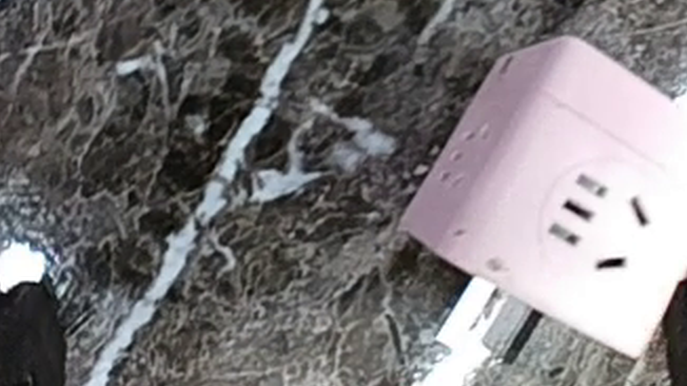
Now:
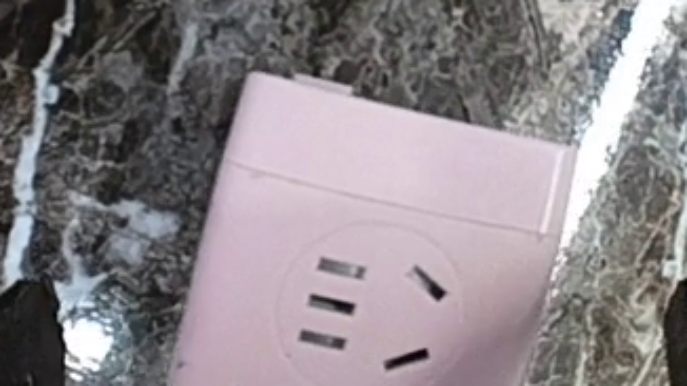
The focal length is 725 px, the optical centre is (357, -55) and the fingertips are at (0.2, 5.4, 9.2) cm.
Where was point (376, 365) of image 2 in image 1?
[591, 263]
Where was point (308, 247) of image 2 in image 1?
[577, 165]
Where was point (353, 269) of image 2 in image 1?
[596, 188]
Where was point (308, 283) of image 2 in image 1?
[568, 190]
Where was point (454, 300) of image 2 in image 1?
[651, 229]
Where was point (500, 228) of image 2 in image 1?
out of view
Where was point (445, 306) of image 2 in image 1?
[645, 232]
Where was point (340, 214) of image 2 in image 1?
[602, 147]
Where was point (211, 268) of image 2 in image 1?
[512, 162]
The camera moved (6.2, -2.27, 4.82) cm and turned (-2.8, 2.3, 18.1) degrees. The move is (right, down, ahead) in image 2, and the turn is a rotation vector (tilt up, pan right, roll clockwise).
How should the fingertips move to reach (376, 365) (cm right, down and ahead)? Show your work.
Same point in image 1: (591, 263)
Lens distortion: too large to triangulate
Depth by eye ≈ 10.3 cm
Right of the camera ≈ 0.3 cm
Down from the camera ≈ 6.7 cm
From the fingertips = (right, down, depth) - fingertips = (0.3, 6.7, 10.3) - (0.2, 5.4, 9.2) = (0.1, 1.3, 1.1) cm
Between the fingers? maybe
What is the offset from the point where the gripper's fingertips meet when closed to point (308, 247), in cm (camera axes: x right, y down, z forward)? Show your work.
Same point in image 1: (577, 165)
Lens distortion: too large to triangulate
Depth by eye ≈ 10.7 cm
Right of the camera ≈ -0.8 cm
Down from the camera ≈ 4.7 cm
From the fingertips = (right, down, depth) - fingertips = (-0.8, 4.7, 10.7) - (0.2, 5.4, 9.2) = (-1.0, -0.7, 1.5) cm
Between the fingers? no
